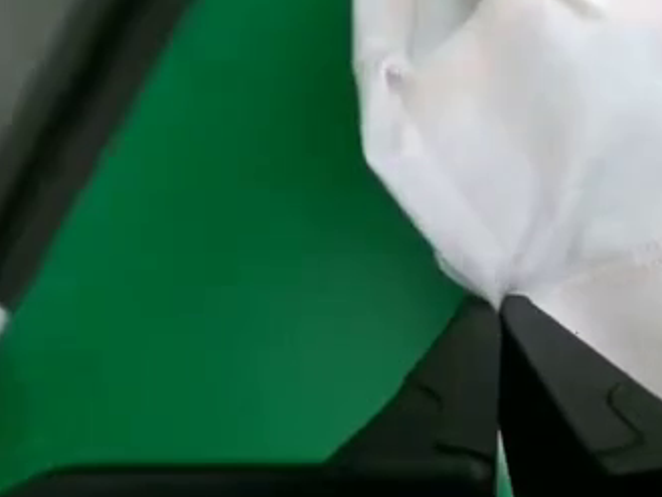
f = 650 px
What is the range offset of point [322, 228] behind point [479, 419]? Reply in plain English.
It's 9.1 cm farther away.

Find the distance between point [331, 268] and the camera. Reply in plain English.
Roughly 16.0 cm.

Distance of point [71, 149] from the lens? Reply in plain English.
About 15.4 cm from the camera.

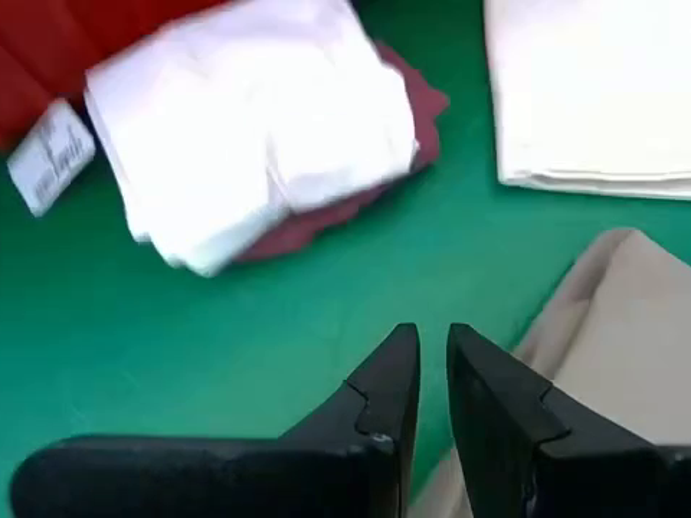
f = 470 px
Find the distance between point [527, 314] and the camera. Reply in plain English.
Roughly 21.1 cm.

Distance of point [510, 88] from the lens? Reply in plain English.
About 24.9 cm from the camera.

